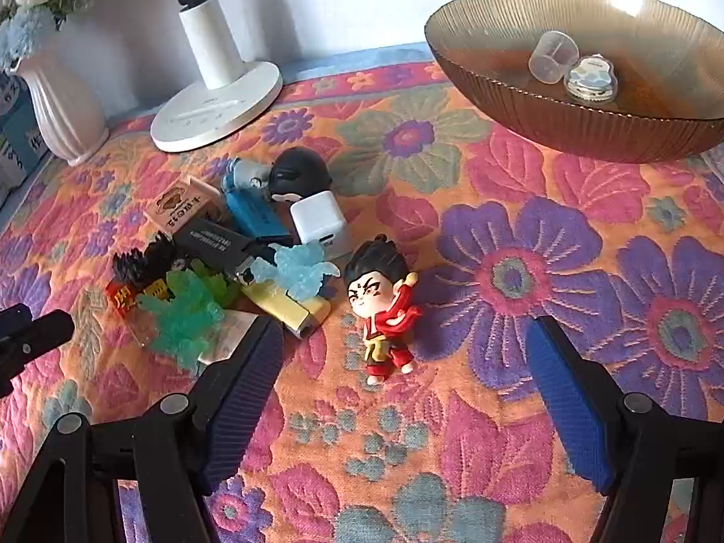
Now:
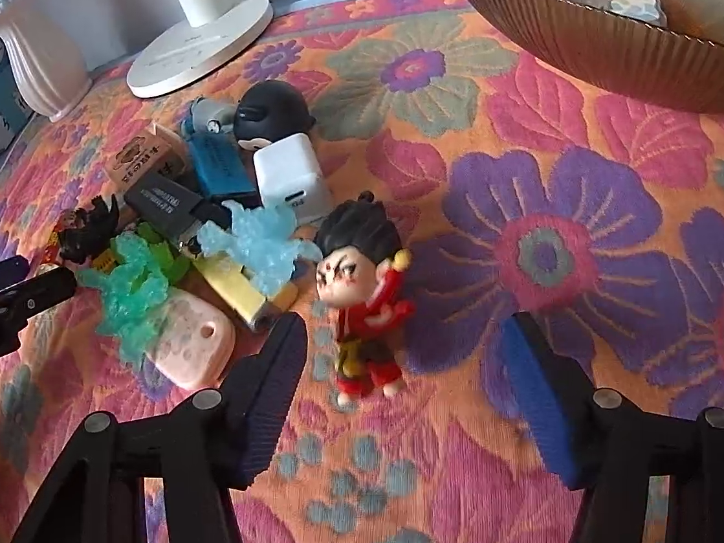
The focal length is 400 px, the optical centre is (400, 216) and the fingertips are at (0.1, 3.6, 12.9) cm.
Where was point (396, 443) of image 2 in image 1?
[411, 410]
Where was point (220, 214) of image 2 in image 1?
[265, 251]
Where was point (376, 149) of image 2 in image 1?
[383, 203]
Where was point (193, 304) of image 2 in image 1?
[245, 320]
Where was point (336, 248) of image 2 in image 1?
[364, 273]
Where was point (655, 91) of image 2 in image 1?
[601, 152]
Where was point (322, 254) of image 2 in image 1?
[350, 278]
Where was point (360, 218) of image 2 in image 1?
[379, 252]
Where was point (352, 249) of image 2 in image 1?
[376, 273]
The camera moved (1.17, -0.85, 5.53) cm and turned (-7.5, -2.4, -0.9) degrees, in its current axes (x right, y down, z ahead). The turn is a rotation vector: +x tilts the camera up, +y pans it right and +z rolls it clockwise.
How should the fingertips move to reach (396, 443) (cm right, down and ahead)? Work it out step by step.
Same point in image 1: (411, 410)
Lens distortion: noticeable, but triangulation still works here
With the camera's turn undone = (411, 410) rotated by (7.5, 2.4, 0.9) degrees = (424, 349)
Disparity in y = 349 − 443 = -94 px
Pixels from centre = 349 − 216 = 133 px
Depth = (focal length × move down − pixels from centre × move ahead) ÷ disparity = (400 × (-0.85) − 133 × 5.53) ÷ (-94) = (-340 − 735.49) ÷ (-94) = -1075.49 ÷ (-94) = 11.4 cm
Right of the camera ≈ -0.1 cm
Down from the camera ≈ 7.3 cm
From the fingertips = (right, down, depth) − fingertips = (-0.1, 7.3, 11.4) − (0.1, 3.6, 12.9) = (-0.2, 3.7, -1.5) cm
Between the fingers? no
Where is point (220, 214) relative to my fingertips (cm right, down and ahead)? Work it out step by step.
Same point in image 1: (265, 251)
Lens distortion: too large to triangulate
Depth by eye ≈ 14.6 cm
Right of the camera ≈ -7.1 cm
Down from the camera ≈ -0.1 cm
From the fingertips = (right, down, depth) − fingertips = (-7.1, -0.1, 14.6) − (0.1, 3.6, 12.9) = (-7.2, -3.7, 1.7) cm
Between the fingers? no
